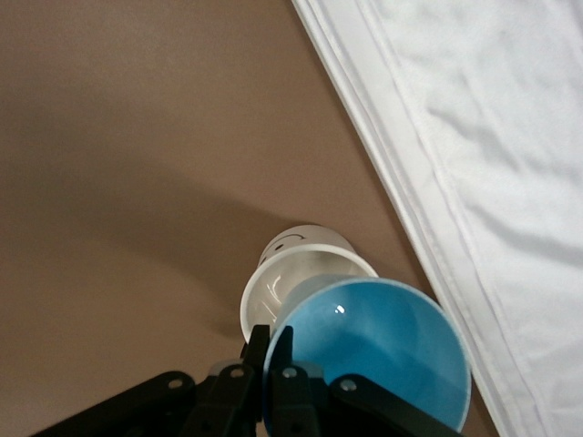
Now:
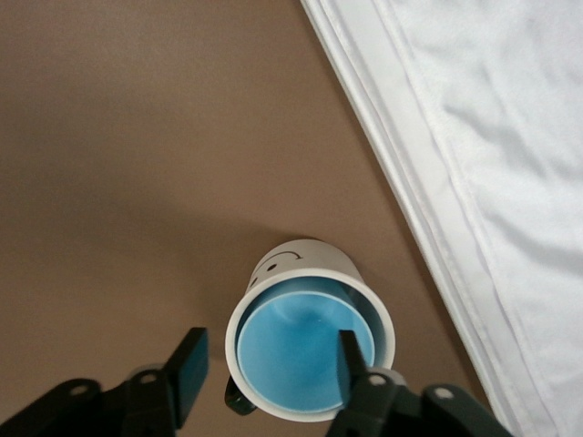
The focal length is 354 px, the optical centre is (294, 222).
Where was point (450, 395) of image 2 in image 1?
on the gripper
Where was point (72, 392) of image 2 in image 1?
on the gripper
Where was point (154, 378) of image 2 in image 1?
on the gripper
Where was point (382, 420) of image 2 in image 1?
on the gripper
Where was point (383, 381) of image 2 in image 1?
on the gripper
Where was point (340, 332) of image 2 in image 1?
on the gripper
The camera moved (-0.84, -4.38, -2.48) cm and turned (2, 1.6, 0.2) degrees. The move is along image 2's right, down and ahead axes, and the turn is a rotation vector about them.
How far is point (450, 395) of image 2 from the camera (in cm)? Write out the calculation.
In image 1: it moves with the camera, so can't triangulate
Estimated depth ≈ 10.4 cm
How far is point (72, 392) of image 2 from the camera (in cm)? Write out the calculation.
In image 1: it moves with the camera, so can't triangulate
Estimated depth ≈ 10.3 cm
